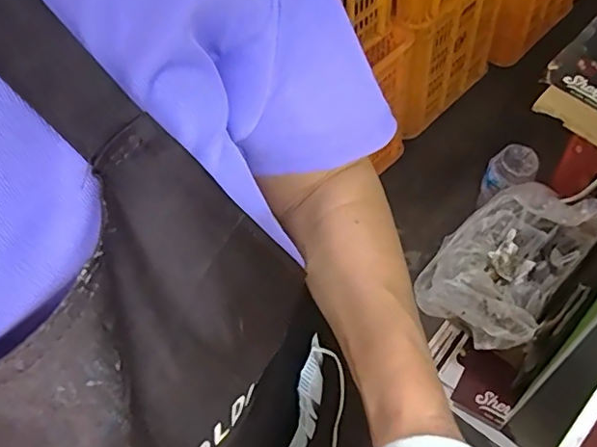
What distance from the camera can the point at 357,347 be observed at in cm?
28.2

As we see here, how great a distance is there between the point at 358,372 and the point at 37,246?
16.2 cm

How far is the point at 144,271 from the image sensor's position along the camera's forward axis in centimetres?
19.4

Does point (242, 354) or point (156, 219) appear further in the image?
point (242, 354)

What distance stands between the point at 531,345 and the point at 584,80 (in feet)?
1.79

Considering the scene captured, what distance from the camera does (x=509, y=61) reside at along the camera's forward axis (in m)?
1.71

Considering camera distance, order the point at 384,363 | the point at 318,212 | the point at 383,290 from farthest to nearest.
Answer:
1. the point at 318,212
2. the point at 383,290
3. the point at 384,363

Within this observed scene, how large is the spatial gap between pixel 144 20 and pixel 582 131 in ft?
3.33

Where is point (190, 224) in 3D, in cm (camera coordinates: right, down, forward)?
(-4.1, 0.1, 20.8)

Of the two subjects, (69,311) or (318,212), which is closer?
(69,311)

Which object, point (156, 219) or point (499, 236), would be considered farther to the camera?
point (499, 236)

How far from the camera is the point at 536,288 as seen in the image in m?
1.06

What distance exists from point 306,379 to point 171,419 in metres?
0.16

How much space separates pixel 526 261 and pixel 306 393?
90.2cm

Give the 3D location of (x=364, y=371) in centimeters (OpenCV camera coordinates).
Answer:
(3.4, 7.5, 27.0)

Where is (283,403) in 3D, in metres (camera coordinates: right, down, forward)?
(-0.009, 0.112, 0.333)

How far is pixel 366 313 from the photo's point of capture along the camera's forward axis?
11.24 inches

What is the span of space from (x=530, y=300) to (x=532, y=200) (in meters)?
0.21

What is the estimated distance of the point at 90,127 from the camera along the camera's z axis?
17.7cm

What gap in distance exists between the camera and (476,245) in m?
1.10

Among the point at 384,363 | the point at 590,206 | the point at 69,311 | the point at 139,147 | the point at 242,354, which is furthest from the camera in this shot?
the point at 590,206

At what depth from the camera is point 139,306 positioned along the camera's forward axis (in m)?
0.19

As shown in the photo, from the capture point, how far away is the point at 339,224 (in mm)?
321
